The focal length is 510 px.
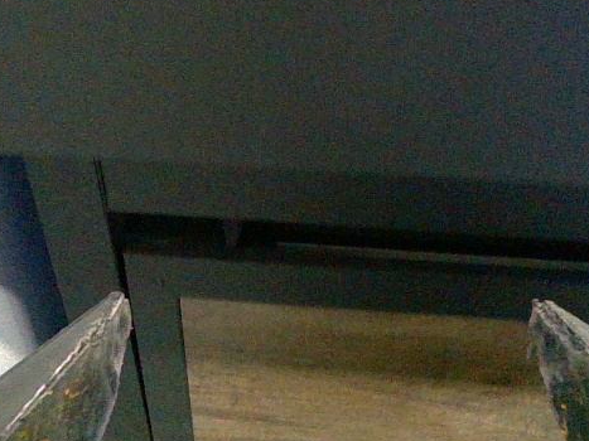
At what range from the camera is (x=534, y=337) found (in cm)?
10.2

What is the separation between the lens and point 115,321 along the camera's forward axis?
0.305 feet

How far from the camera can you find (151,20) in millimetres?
158

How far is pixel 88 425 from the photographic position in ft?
0.28

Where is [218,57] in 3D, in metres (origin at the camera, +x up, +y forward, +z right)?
(0.054, 0.163, -0.025)

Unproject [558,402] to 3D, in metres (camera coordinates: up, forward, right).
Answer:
(-0.033, 0.092, 0.048)

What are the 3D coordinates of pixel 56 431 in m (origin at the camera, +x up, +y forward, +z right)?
(-0.032, 0.075, -0.036)

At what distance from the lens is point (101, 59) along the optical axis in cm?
16.4

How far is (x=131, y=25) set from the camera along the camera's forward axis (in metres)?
0.16

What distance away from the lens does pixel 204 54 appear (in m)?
0.16

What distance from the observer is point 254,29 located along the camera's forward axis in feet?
0.52

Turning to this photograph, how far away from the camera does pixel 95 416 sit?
0.283ft
